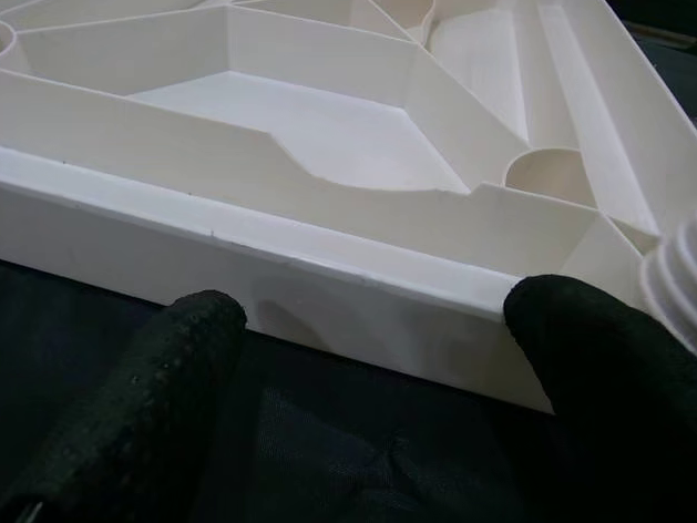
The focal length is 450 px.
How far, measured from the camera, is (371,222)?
133 mm

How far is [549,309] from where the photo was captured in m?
0.09

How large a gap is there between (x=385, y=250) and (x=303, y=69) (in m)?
0.17

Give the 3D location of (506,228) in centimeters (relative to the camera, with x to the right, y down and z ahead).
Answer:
(4.4, -0.9, 12.3)

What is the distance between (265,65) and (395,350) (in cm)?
18.9

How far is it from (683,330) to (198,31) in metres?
0.23

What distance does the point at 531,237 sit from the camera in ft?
0.40

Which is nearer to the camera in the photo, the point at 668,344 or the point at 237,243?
the point at 668,344

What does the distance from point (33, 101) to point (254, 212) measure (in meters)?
0.08

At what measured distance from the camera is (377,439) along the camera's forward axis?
0.12 m

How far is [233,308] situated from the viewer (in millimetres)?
94

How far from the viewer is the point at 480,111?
0.616 feet

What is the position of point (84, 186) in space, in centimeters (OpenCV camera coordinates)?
(-6.8, -1.9, 11.5)

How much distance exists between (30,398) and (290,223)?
3.36 inches

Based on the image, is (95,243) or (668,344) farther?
(95,243)

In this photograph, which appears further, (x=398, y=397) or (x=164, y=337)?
(x=398, y=397)

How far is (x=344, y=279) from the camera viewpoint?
0.349ft

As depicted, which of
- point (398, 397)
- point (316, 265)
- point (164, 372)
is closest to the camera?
point (164, 372)

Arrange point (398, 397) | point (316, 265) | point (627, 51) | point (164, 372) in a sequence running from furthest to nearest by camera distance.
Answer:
point (627, 51)
point (398, 397)
point (316, 265)
point (164, 372)

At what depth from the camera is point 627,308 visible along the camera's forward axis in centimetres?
7.5

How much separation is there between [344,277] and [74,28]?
6.25 inches

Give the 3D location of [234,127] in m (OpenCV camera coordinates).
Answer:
(-0.032, -0.038, 0.127)

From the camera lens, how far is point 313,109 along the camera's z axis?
23.5cm
